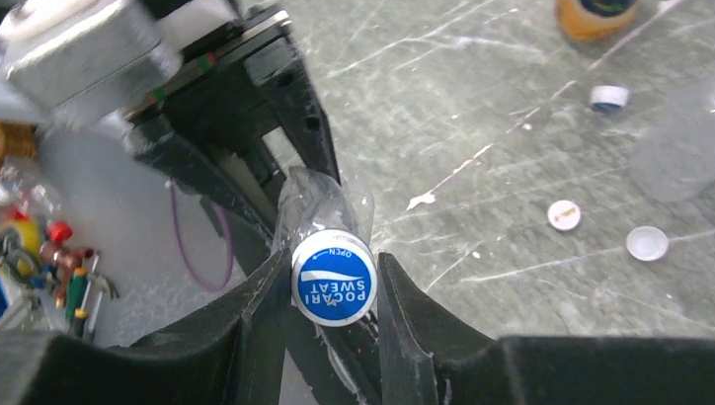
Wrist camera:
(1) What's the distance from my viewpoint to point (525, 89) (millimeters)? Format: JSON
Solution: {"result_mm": 448}
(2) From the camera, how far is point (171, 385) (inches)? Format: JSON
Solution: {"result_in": 2.0}
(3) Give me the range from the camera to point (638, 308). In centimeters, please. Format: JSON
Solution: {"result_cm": 39.5}
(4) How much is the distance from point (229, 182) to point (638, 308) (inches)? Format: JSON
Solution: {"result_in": 15.2}
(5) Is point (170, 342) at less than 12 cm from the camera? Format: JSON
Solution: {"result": true}
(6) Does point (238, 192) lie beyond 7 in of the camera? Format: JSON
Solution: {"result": true}
